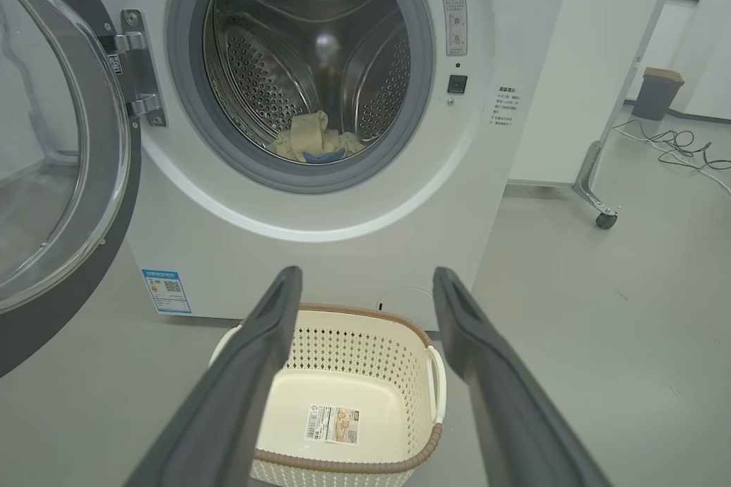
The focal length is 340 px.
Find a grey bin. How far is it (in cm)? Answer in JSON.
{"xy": [659, 93], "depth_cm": 264.5}
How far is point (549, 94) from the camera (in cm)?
105.0
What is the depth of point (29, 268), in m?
0.297
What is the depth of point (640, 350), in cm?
68.6
